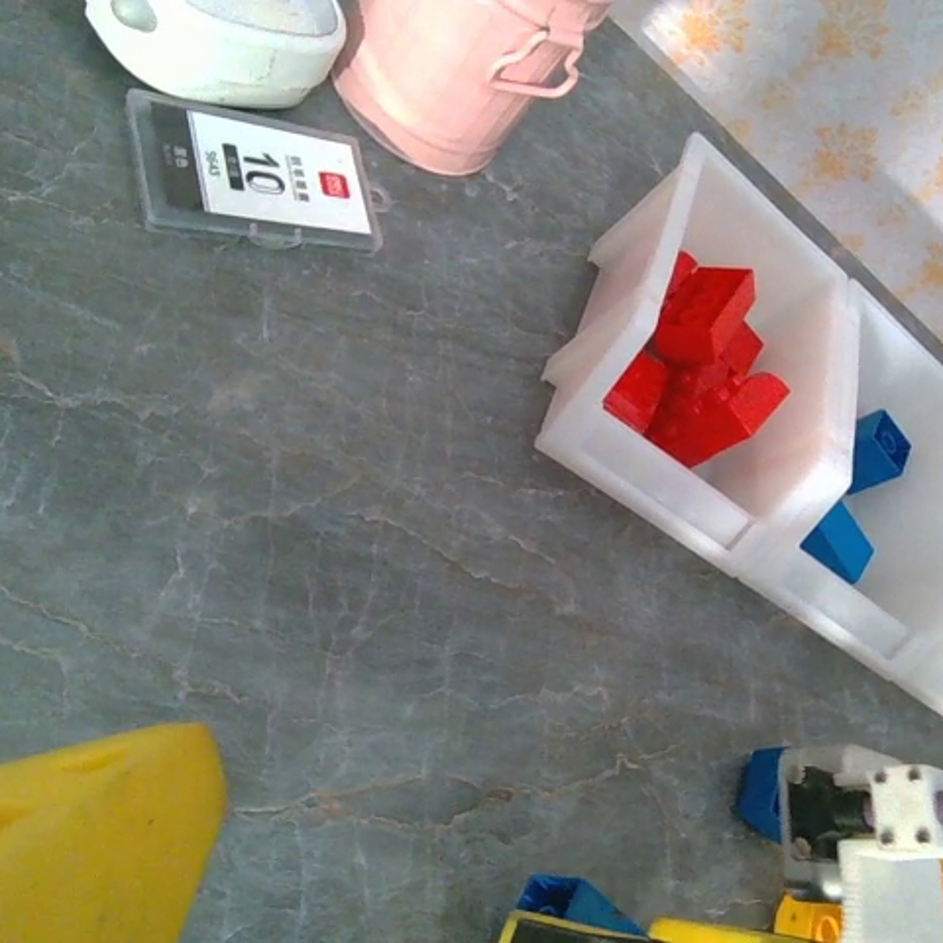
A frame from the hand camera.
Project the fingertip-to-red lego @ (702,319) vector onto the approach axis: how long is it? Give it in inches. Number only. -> 12.2
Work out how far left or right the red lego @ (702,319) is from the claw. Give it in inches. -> right by 2.0
